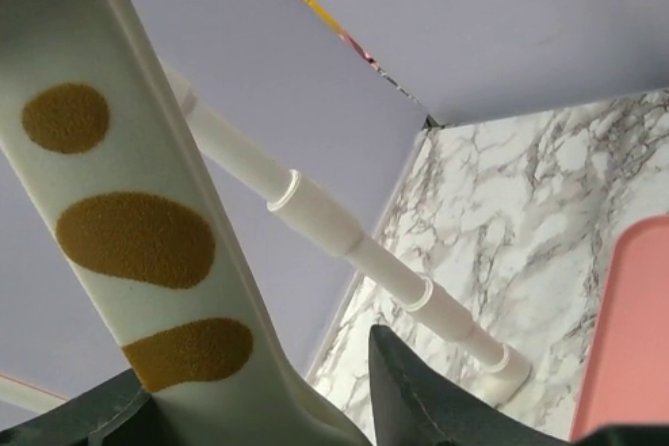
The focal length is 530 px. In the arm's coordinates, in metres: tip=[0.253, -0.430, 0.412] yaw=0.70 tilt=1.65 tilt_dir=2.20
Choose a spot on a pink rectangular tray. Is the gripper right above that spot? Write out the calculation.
Pink rectangular tray: at (665, 359)
Where the gripper would land: below the picture
Offset right in the picture ≈ 0.037 m
Offset up in the picture ≈ 0.166 m
Picture right, in the arm's axes = (cos(yaw), sin(yaw)) = (cos(0.70), sin(0.70)) = (0.765, 0.644)
Picture up, in the arm's axes = (-sin(yaw), cos(yaw)) = (-0.644, 0.765)
Move = offset right · picture right + offset up · picture up = 0.037 · (0.765, 0.644) + 0.166 · (-0.644, 0.765) = (-0.079, 0.151) m
Goal = tip + move = (0.253, -0.430) + (-0.079, 0.151) = (0.174, -0.279) m
Distance to move = √((-0.079)² + 0.151²) = 0.170 m
Lined up (within 0.02 m)? 0.170 ≥ 0.02, so no
